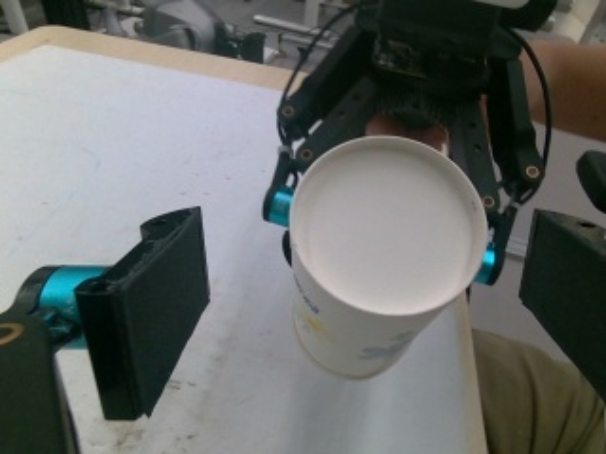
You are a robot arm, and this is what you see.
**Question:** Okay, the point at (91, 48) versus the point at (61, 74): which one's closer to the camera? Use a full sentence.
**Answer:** Out of the point at (91, 48) and the point at (61, 74), closest to the camera is the point at (61, 74).

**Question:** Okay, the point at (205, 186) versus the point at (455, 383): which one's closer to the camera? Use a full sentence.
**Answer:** Out of the point at (205, 186) and the point at (455, 383), closest to the camera is the point at (455, 383).

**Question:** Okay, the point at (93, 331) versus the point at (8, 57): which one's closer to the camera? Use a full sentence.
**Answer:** Out of the point at (93, 331) and the point at (8, 57), closest to the camera is the point at (93, 331).

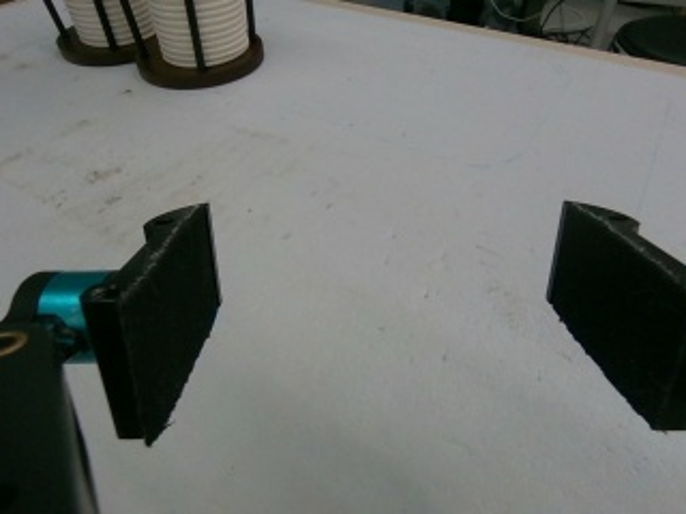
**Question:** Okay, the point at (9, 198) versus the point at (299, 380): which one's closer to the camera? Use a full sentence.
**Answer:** Out of the point at (9, 198) and the point at (299, 380), closest to the camera is the point at (299, 380).

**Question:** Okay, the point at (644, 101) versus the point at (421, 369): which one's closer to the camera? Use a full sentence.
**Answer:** Out of the point at (644, 101) and the point at (421, 369), closest to the camera is the point at (421, 369).

